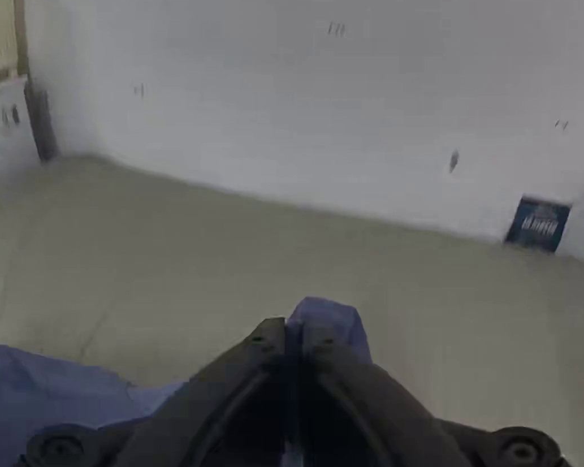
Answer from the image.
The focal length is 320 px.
Is the spot at 46,349 or is the spot at 177,172 the farther one from the camera? Format: JSON

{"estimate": "spot at 177,172"}

nearer the camera? the spot at 91,121 or the spot at 534,249
Format: JSON

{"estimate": "spot at 534,249"}

i need the depth for the spot at 89,331
I need it in meters. Round it. Format: JSON

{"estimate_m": 0.50}

Is the spot at 156,8 nearer than 2 metres to the camera or not? Format: JSON

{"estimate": true}

What's the as-the-crow-flies distance from the spot at 347,241 to the spot at 534,249 in meters? Round it. Format: JSON

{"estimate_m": 0.55}

